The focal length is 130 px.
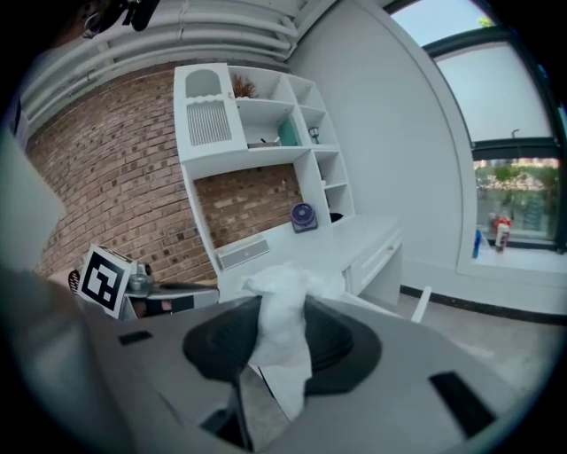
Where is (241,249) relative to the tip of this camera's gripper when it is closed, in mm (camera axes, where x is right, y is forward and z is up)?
(-197, 505, -48)

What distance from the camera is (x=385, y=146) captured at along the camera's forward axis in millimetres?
658

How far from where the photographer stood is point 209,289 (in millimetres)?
179

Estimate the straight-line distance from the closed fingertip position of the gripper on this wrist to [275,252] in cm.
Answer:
55.9

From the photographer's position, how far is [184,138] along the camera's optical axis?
42.2cm

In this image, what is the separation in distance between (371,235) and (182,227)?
39.53 inches

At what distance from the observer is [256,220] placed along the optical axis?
921mm

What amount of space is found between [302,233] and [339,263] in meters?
0.481

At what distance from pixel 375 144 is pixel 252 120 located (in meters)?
0.827

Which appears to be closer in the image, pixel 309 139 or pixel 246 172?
pixel 309 139

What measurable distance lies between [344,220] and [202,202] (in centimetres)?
93.2

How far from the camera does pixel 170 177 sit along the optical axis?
637 mm

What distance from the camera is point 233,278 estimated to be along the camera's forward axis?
481 millimetres

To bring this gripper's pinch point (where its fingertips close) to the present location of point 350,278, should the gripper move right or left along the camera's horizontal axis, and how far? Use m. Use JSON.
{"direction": "right", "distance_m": 0.228}

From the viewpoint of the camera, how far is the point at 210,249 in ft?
1.728

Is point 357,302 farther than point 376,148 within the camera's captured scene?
No

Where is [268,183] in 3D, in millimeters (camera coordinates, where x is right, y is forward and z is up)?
(-116, 954, 334)

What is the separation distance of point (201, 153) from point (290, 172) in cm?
71.0

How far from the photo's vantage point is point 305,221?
853 millimetres

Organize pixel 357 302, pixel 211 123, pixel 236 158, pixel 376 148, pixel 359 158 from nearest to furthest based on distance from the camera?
pixel 357 302, pixel 211 123, pixel 236 158, pixel 376 148, pixel 359 158

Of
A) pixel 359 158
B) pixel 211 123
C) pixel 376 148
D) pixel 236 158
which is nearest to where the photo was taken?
pixel 211 123

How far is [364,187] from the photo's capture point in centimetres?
85.4

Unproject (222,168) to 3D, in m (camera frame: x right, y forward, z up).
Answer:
(-0.353, 0.687, 0.339)

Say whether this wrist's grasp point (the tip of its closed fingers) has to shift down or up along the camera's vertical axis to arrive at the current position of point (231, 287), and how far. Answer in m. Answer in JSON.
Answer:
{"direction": "down", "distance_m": 0.149}

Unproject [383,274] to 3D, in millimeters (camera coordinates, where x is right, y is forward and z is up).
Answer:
(712, 812, -334)

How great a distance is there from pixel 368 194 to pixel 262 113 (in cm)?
90.0

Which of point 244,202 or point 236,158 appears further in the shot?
point 244,202
